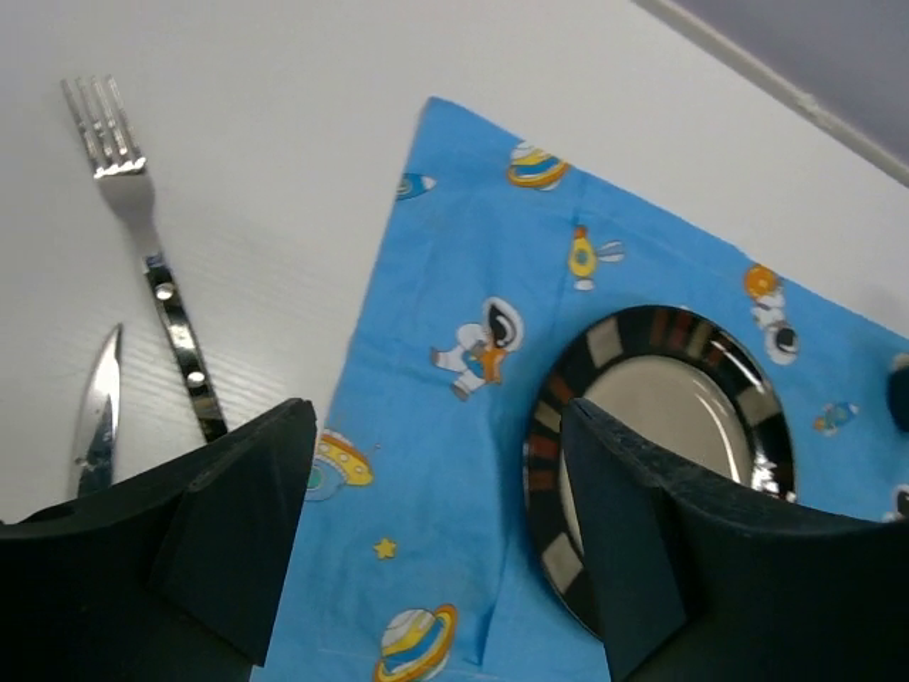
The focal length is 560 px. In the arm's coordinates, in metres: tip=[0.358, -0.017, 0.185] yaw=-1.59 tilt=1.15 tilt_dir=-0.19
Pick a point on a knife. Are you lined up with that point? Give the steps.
Knife: at (97, 412)
Going straight down, the gripper lands at: (332, 445)
Error right in the image ≈ -0.113 m
Error up in the image ≈ 0.013 m
Image right, in the arm's axes = (cos(yaw), sin(yaw)) = (cos(-1.59), sin(-1.59)) = (-0.019, -1.000)
Image up, in the arm's axes = (-sin(yaw), cos(yaw)) = (1.000, -0.019)
Move = error right × image right + error up × image up = -0.113 × (-0.019, -1.000) + 0.013 × (1.000, -0.019) = (0.015, 0.113) m
Target = tip + move = (0.358, -0.017) + (0.015, 0.113) = (0.373, 0.096) m
Length of the move = √(0.015² + 0.113²) = 0.114 m
Lined up (within 0.02 m)? 0.114 ≥ 0.02, so no
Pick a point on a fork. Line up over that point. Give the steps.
Fork: at (144, 213)
Going straight down, the gripper lands at: (332, 445)
Error right in the image ≈ -0.104 m
Error up in the image ≈ 0.116 m
Image right, in the arm's axes = (cos(yaw), sin(yaw)) = (cos(-1.59), sin(-1.59)) = (-0.019, -1.000)
Image up, in the arm's axes = (-sin(yaw), cos(yaw)) = (1.000, -0.019)
Move = error right × image right + error up × image up = -0.104 × (-0.019, -1.000) + 0.116 × (1.000, -0.019) = (0.118, 0.102) m
Target = tip + move = (0.358, -0.017) + (0.118, 0.102) = (0.476, 0.085) m
Length of the move = √(0.118² + 0.102²) = 0.156 m
Already lined up (within 0.02 m)? 0.156 ≥ 0.02, so no
